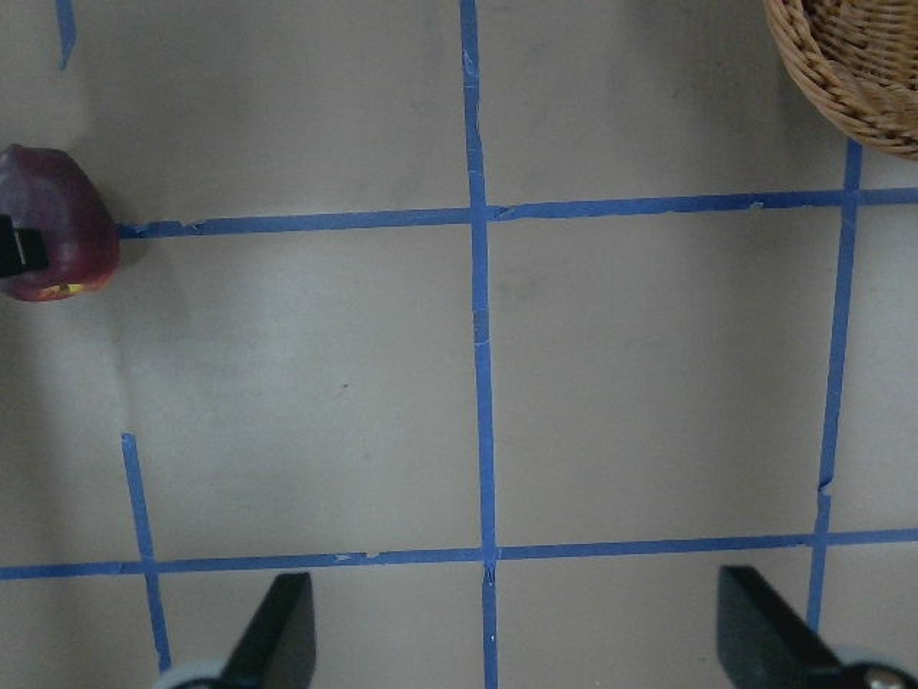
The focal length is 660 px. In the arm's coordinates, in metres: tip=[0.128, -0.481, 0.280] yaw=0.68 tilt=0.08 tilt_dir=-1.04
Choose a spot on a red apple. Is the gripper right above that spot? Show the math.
Red apple: pixel (49, 197)
Where the gripper would land: (486, 358)
Error right in the picture ≈ -0.245 m
Error up in the picture ≈ 0.107 m
Picture right, in the arm's axes = (cos(yaw), sin(yaw)) = (cos(0.68), sin(0.68)) = (0.778, 0.629)
Picture up, in the arm's axes = (-sin(yaw), cos(yaw)) = (-0.629, 0.778)
Move = error right × picture right + error up × picture up = -0.245 × (0.778, 0.629) + 0.107 × (-0.629, 0.778) = (-0.258, -0.071) m
Target = tip + move = (0.128, -0.481) + (-0.258, -0.071) = (-0.130, -0.552) m
Length of the move = √((-0.258)² + (-0.071)²) = 0.268 m
Lined up (within 0.02 m)? 0.268 ≥ 0.02, so no
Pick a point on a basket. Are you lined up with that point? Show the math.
Basket: pixel (849, 50)
Where the gripper would land: (486, 358)
Error right in the picture ≈ 0.215 m
Error up in the picture ≈ 0.183 m
Picture right, in the arm's axes = (cos(yaw), sin(yaw)) = (cos(0.68), sin(0.68)) = (0.778, 0.629)
Picture up, in the arm's axes = (-sin(yaw), cos(yaw)) = (-0.629, 0.778)
Move = error right × picture right + error up × picture up = 0.215 × (0.778, 0.629) + 0.183 × (-0.629, 0.778) = (0.052, 0.278) m
Target = tip + move = (0.128, -0.481) + (0.052, 0.278) = (0.180, -0.203) m
Length of the move = √(0.052² + 0.278²) = 0.283 m
Lined up (within 0.02 m)? 0.283 ≥ 0.02, so no
